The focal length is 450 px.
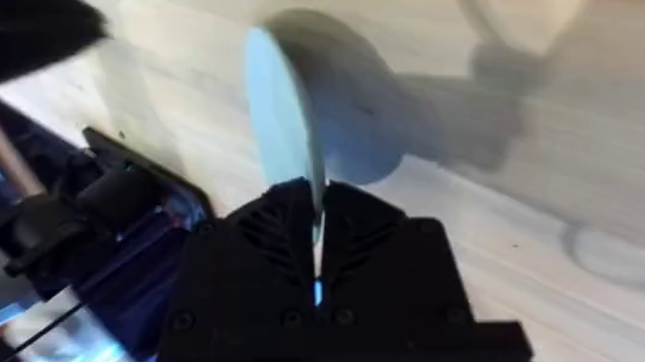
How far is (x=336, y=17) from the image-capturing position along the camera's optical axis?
196 millimetres

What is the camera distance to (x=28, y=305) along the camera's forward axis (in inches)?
14.94

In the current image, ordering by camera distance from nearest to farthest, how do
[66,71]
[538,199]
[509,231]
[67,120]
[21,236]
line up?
1. [538,199]
2. [509,231]
3. [21,236]
4. [66,71]
5. [67,120]

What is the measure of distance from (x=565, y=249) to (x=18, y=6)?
265mm

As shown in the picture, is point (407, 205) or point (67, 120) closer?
point (407, 205)

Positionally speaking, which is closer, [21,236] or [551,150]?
[551,150]

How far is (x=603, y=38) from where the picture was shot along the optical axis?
0.141 metres

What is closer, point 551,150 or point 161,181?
point 551,150

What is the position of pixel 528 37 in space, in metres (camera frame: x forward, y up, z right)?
(0.154, 0.050, 0.072)

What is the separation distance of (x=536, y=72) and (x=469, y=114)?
0.035m

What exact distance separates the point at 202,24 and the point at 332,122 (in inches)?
3.86

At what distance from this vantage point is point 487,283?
26.1 cm

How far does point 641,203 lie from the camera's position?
17.2 centimetres

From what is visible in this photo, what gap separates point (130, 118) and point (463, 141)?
32.9 centimetres

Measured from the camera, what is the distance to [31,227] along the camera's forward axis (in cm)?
38.9

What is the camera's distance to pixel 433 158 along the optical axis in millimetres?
219

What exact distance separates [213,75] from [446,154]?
160 mm

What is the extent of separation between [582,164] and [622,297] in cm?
7.7

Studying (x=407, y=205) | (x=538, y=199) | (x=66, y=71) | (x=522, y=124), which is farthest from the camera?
(x=66, y=71)

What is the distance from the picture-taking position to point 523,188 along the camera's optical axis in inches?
7.87

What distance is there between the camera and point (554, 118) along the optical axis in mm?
169

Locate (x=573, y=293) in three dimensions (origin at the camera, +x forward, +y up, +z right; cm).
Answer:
(22.5, -5.6, 12.4)

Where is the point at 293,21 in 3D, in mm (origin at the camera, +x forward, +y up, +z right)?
(213, 78, -14)
